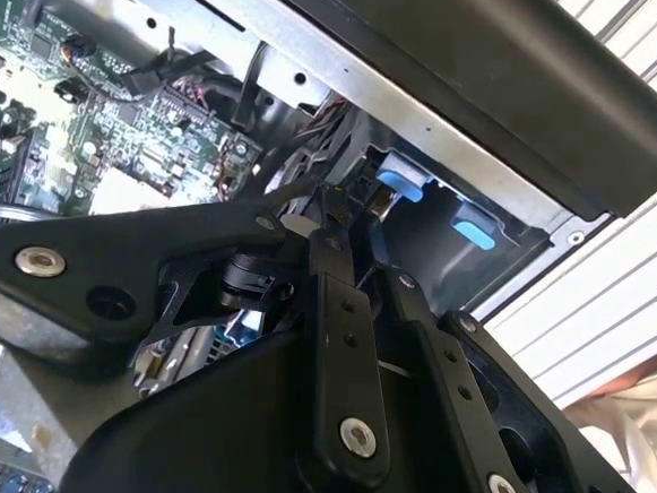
The spot at pixel column 165, row 210 sits 9 centimetres from the camera.
The spot at pixel column 478, row 303 has a depth from the camera of 17 centimetres.
The camera is separated from the spot at pixel column 388, row 275 by 12 centimetres.
Relative to the camera, the spot at pixel column 339, row 448 sits at a depth of 6 centimetres.
The real-world distance between the spot at pixel column 339, row 448 and the spot at pixel column 388, row 275 is approximately 7 centimetres.
In this image, the depth of the spot at pixel column 465, row 420 is roughly 8 centimetres.
The Euclidean distance from the spot at pixel column 165, row 210 to the spot at pixel column 465, row 420 measures 7 centimetres.
The spot at pixel column 544, row 225 appears at a camera distance of 14 centimetres.
